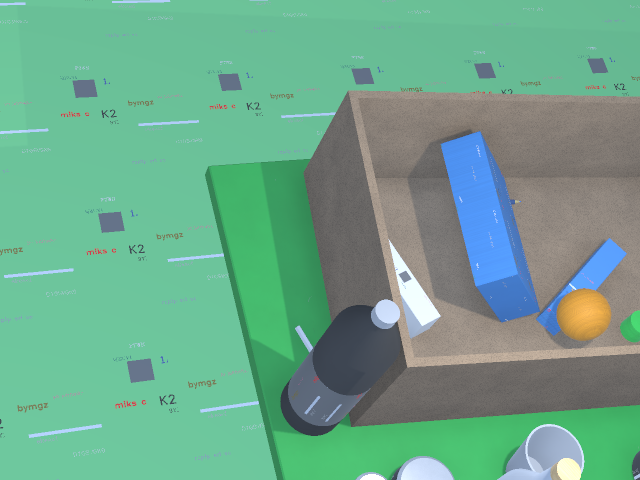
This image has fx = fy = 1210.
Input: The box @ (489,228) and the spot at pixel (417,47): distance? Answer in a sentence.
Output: The actual distance between the box @ (489,228) and the spot at pixel (417,47) is close to 1.50 meters.
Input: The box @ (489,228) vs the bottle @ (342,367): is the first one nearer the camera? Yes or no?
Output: no
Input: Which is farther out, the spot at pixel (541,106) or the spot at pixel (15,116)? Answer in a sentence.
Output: For the spot at pixel (541,106) versus the spot at pixel (15,116), the deeper object is the spot at pixel (15,116).
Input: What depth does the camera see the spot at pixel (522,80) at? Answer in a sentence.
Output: In camera coordinates, the spot at pixel (522,80) has a depth of 3.14 meters.
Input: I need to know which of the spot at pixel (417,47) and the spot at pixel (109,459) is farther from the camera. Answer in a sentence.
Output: For the spot at pixel (417,47) versus the spot at pixel (109,459), the deeper object is the spot at pixel (417,47).
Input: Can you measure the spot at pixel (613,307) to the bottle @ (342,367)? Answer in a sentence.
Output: The spot at pixel (613,307) and the bottle @ (342,367) are 0.60 meters apart.
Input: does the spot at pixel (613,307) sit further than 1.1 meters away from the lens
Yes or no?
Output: yes
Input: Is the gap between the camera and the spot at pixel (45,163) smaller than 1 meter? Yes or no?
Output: no
